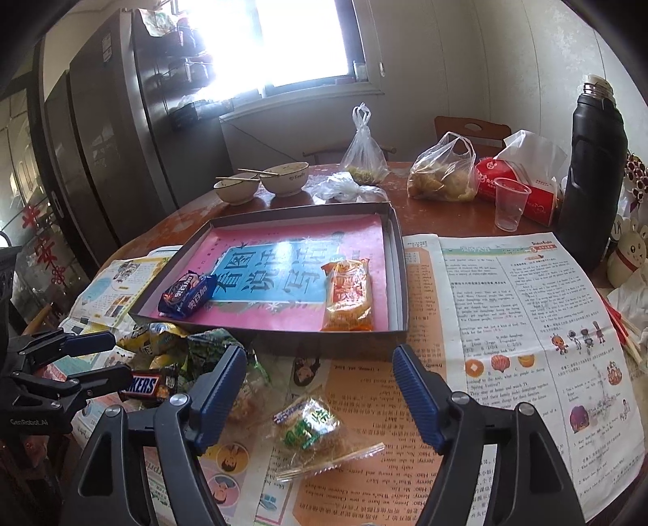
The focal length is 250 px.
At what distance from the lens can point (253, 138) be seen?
1211mm

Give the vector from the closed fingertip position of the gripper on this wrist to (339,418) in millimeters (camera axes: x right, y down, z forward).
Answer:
(12, 62, 33)

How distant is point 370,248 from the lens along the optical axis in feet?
0.97

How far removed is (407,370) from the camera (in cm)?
9.6

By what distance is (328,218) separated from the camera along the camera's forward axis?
1.180 feet

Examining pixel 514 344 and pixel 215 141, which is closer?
pixel 514 344

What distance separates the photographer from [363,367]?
19.3 centimetres

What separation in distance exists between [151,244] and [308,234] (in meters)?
0.40

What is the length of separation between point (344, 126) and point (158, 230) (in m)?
1.06

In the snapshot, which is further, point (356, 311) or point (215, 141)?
point (215, 141)

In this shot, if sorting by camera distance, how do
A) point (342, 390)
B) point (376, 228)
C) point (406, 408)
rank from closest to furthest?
1. point (406, 408)
2. point (342, 390)
3. point (376, 228)

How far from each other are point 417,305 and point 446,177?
293 millimetres

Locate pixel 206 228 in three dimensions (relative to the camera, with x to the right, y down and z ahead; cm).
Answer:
(-19.6, -9.2, 38.4)

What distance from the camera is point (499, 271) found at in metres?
0.24

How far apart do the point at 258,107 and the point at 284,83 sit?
0.21m

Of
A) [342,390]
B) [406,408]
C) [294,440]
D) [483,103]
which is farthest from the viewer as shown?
[483,103]

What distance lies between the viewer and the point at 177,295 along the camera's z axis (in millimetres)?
252

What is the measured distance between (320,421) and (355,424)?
0.04 metres

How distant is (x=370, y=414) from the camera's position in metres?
0.16

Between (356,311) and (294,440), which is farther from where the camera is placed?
(356,311)

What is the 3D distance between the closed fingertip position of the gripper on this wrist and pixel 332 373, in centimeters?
7.4

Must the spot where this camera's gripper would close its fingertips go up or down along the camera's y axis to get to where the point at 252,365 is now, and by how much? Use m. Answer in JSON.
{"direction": "down", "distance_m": 0.024}

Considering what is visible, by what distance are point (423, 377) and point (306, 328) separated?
14.4 centimetres

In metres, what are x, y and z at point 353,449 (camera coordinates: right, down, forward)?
(0.021, 0.111, 0.138)

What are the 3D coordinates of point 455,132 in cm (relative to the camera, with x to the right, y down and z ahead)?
(62.9, -70.8, 88.4)

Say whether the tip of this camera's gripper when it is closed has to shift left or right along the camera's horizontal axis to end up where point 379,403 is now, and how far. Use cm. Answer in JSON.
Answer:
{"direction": "right", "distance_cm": 4.2}

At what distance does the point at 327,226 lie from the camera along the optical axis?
1.166 feet
